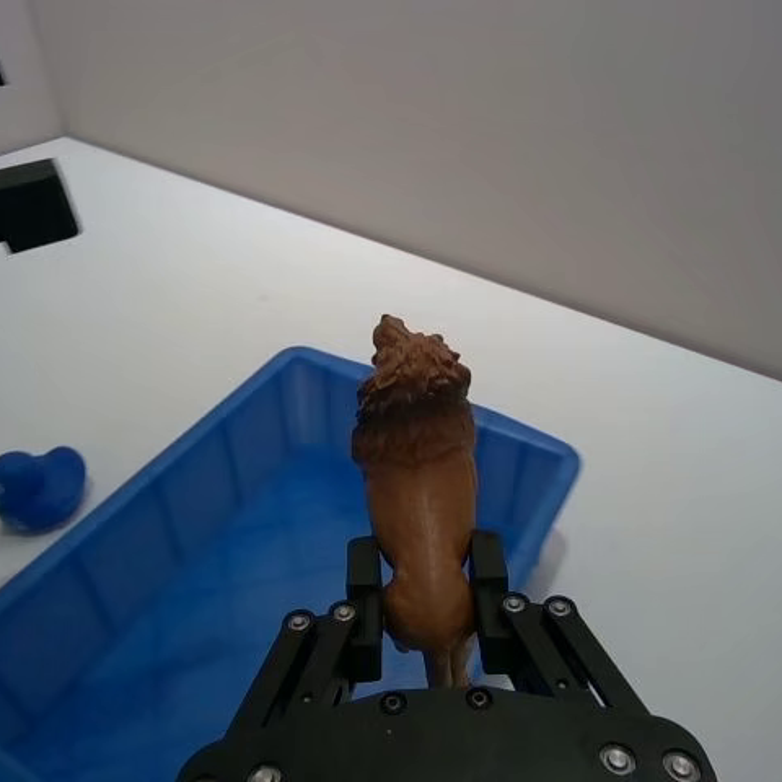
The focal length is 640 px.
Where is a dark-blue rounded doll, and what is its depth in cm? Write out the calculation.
Location: (36, 486)
Edges: (32, 454), (40, 534)
Size in pixels = sqrt((40 - 32)^2 + (534 - 454)^2) = 80 px
Real size: about 4.6 cm
Distance from the camera = focal length * real size / size in pixels = 640 * 4.6 / 80 = 36.8 cm
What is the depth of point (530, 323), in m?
0.532
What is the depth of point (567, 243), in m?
0.536
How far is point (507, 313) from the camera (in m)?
0.542
